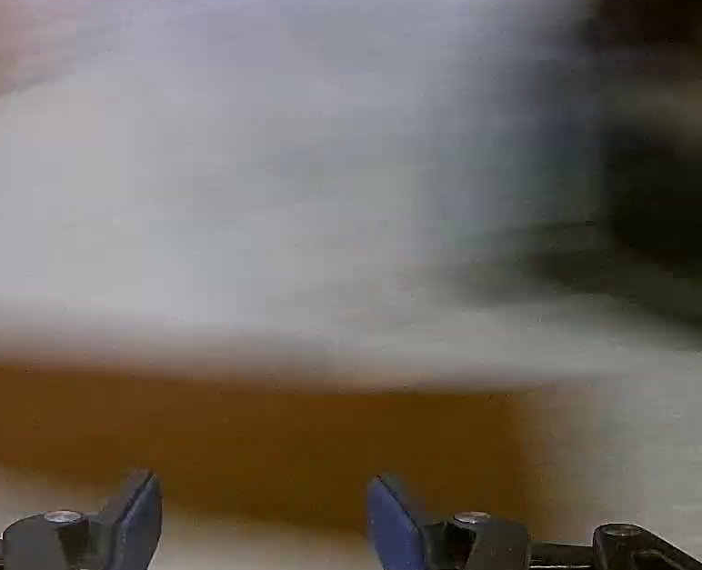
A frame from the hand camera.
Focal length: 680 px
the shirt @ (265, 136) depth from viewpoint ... 49.5 centimetres
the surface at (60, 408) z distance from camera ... 29.6 centimetres
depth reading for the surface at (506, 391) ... 33.1 centimetres
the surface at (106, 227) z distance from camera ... 40.4 centimetres
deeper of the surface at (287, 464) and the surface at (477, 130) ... The surface at (477, 130)
